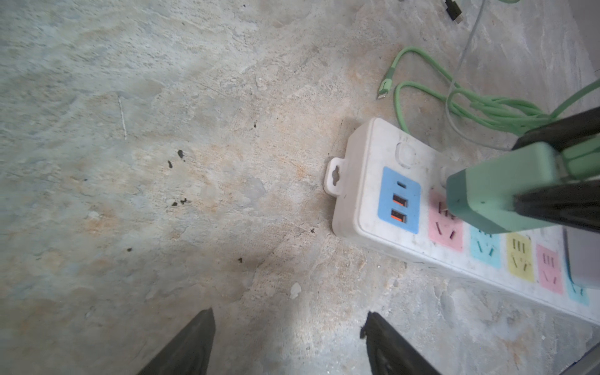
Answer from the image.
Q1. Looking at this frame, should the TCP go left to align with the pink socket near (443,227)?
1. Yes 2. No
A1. 2

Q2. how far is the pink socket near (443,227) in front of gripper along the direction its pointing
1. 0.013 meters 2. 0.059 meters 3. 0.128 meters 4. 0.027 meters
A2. 2

